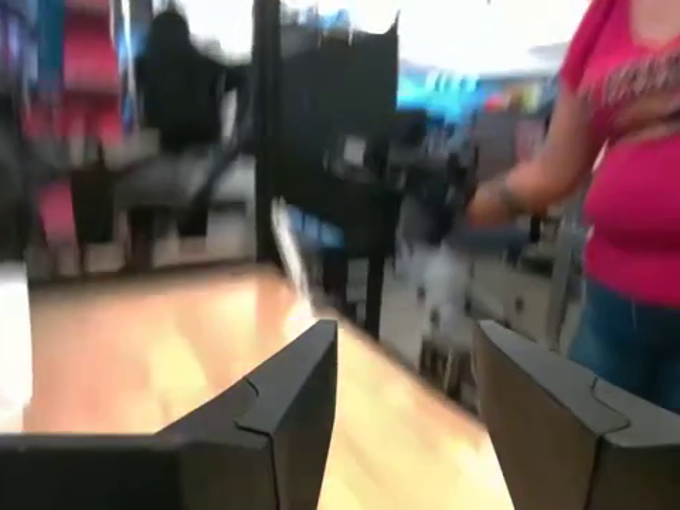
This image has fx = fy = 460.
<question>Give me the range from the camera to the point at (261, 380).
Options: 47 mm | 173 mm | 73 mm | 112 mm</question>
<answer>73 mm</answer>
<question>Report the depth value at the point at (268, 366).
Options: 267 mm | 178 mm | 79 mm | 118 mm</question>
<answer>79 mm</answer>
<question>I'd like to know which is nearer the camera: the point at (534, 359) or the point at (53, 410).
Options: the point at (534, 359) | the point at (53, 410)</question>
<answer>the point at (534, 359)</answer>
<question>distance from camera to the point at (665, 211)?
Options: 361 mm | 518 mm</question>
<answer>518 mm</answer>
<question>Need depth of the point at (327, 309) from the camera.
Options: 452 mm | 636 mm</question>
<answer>636 mm</answer>
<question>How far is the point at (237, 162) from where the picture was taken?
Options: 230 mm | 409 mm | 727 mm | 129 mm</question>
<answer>727 mm</answer>
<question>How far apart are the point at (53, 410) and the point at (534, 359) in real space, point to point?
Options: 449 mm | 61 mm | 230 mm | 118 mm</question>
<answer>449 mm</answer>
